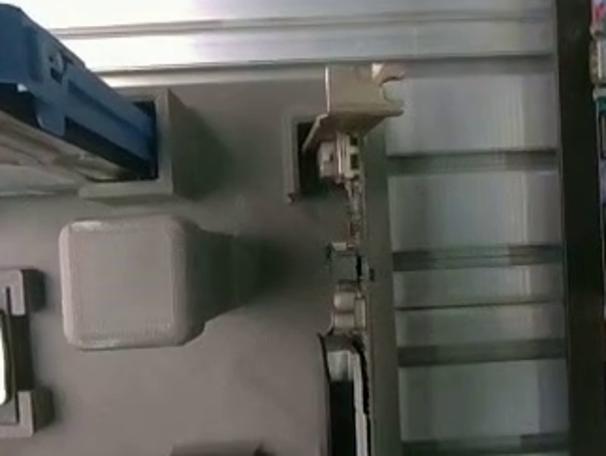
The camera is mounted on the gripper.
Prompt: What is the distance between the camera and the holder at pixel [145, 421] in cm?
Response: Approximately 30.2 cm.

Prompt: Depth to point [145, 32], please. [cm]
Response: Estimated at 31.6 cm.

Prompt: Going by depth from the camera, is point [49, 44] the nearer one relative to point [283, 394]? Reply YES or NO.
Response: YES

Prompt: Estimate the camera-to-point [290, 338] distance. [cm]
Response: It's roughly 30.2 cm from the lens.

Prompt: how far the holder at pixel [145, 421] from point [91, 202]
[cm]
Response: About 9.0 cm.

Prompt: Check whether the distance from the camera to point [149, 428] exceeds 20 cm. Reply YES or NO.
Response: YES

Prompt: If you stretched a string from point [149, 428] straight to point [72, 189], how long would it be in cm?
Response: Roughly 9.9 cm.

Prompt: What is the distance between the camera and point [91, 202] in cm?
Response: 30.1 cm, roughly.

